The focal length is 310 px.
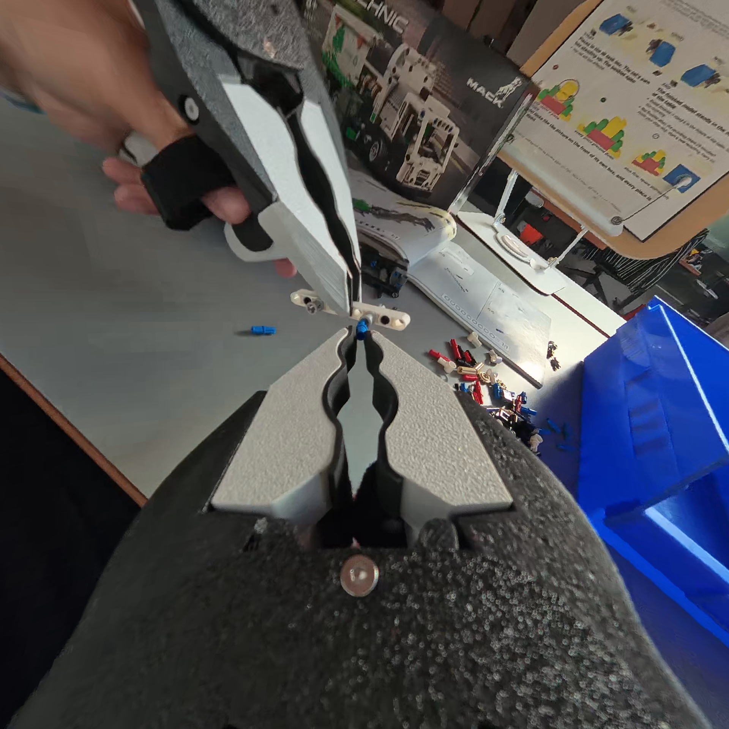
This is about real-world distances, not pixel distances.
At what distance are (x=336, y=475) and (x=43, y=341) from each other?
0.172 metres

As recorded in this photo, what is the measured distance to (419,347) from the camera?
0.277 m

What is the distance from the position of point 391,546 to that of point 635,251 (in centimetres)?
49.7

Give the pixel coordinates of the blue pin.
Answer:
(360,328)

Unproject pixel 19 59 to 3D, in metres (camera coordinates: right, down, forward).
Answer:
(-0.142, -0.125, 0.126)

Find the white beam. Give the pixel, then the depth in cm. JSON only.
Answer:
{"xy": [388, 318], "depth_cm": 16.4}

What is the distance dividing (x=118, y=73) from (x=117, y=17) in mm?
22

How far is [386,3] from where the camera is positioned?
15.54 inches

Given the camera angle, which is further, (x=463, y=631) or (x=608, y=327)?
(x=608, y=327)

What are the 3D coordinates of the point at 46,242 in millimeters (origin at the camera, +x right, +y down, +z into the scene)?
(-188, -72, 181)

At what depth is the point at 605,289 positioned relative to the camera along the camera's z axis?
3.739 m

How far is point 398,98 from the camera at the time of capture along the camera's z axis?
1.422 feet

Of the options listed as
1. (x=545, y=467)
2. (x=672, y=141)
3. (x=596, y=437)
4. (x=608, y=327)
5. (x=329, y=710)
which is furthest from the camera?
(x=608, y=327)

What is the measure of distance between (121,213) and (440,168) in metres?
0.404

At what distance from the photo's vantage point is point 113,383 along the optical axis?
151 millimetres

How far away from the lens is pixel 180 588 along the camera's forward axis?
0.048 m

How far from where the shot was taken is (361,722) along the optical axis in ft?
0.120

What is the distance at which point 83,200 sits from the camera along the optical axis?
21.1 cm

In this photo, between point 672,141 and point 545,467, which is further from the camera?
point 672,141
